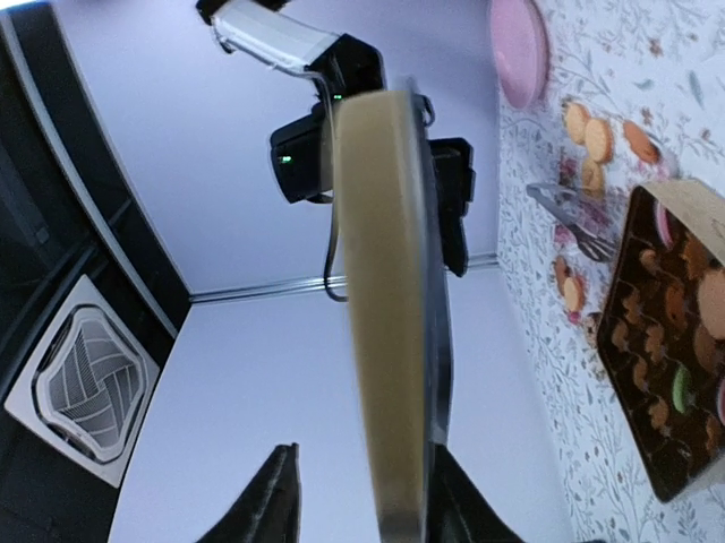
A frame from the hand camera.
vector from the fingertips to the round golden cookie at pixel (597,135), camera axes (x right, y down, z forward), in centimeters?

(24.3, -18.6, 23.5)

